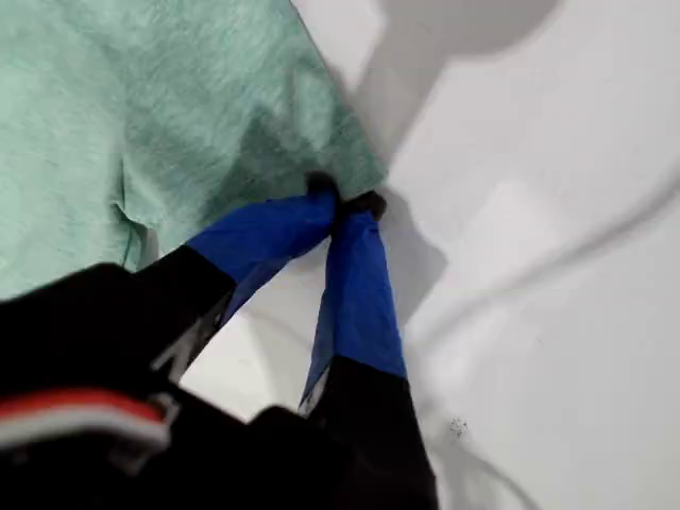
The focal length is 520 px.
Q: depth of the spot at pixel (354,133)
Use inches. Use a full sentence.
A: The spot at pixel (354,133) sits 6.0 in from the camera.
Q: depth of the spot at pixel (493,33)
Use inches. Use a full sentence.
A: The spot at pixel (493,33) sits 5.3 in from the camera.
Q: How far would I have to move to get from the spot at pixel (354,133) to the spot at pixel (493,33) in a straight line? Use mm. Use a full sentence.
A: The distance of the spot at pixel (354,133) from the spot at pixel (493,33) is about 44 mm.
